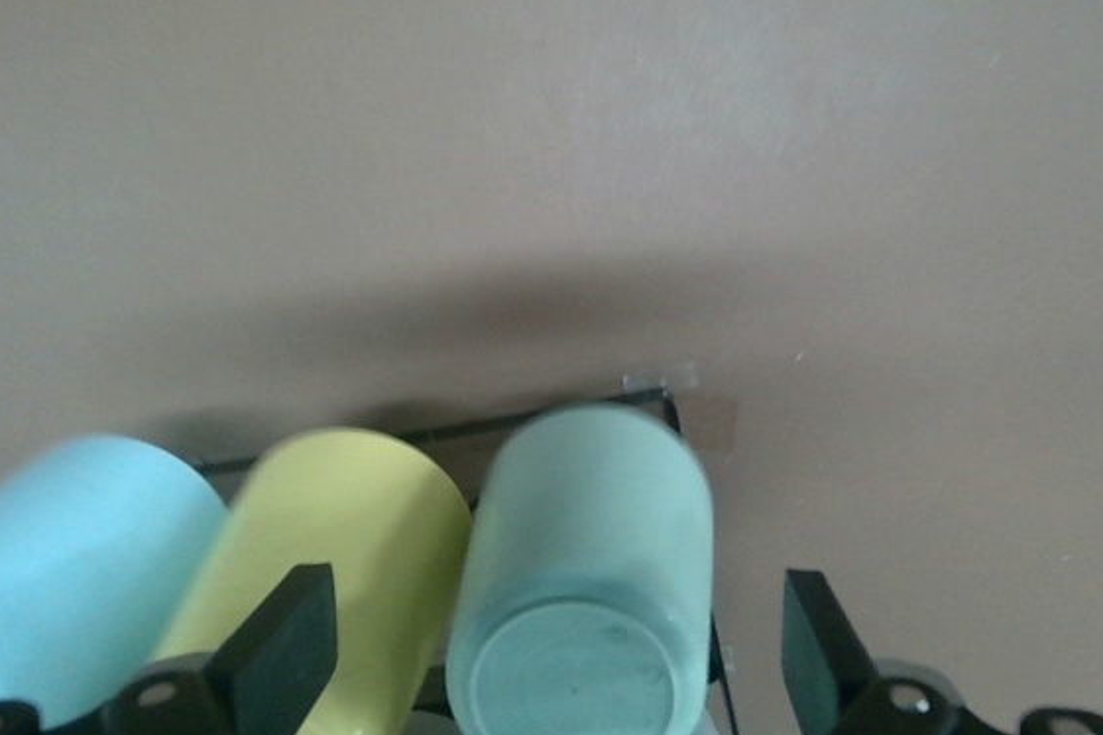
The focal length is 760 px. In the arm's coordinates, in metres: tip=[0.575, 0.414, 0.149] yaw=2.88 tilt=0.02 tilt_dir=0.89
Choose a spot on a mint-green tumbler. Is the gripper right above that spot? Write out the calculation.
Mint-green tumbler: pixel (579, 639)
Where the gripper would land: (570, 556)
Offset right in the image ≈ 0.001 m
Offset up in the image ≈ -0.017 m
Image right, in the arm's axes = (cos(yaw), sin(yaw)) = (cos(2.88), sin(2.88)) = (-0.966, 0.259)
Image up, in the arm's axes = (-sin(yaw), cos(yaw)) = (-0.259, -0.966)
Move = offset right · image right + offset up · image up = 0.001 · (-0.966, 0.259) + (-0.017) · (-0.259, -0.966) = (0.003, 0.017) m
Target = tip + move = (0.575, 0.414) + (0.003, 0.017) = (0.578, 0.431) m
Length of the move = √(0.003² + 0.017²) = 0.017 m
Lined up (within 0.02 m)? 0.017 < 0.02, so yes
